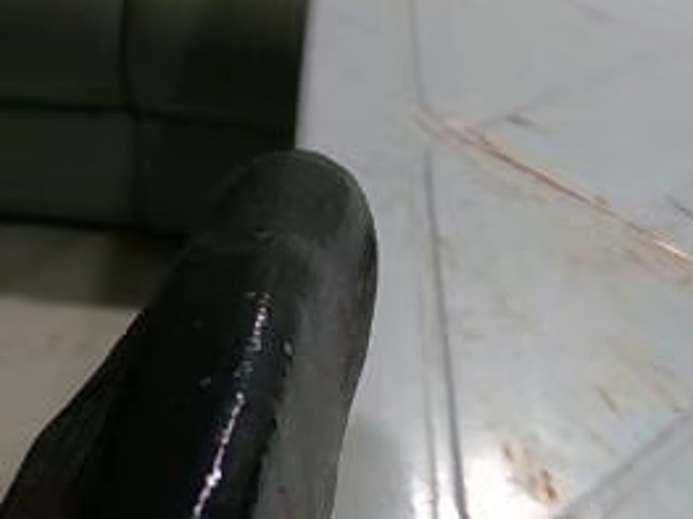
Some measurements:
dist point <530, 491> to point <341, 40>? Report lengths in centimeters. Around 17.6 cm.
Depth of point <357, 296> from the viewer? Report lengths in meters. Around 0.095 m.
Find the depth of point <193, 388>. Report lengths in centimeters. Around 6.6 cm.
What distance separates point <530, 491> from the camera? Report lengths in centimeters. Around 20.0 cm.
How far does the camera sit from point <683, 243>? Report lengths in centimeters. Around 26.9 cm.
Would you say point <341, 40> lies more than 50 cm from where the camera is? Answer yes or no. No.
